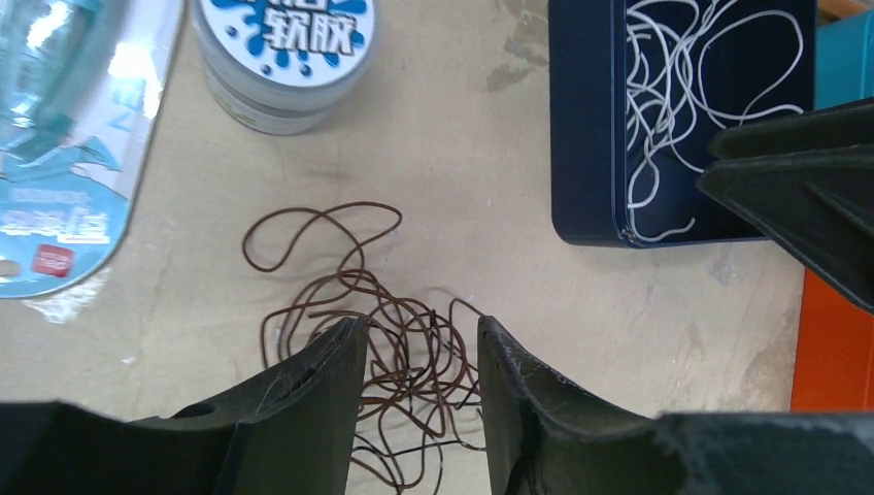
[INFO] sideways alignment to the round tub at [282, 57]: 2 in left
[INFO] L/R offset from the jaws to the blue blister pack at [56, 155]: 6 in left
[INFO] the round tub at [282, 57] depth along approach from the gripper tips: 3 in
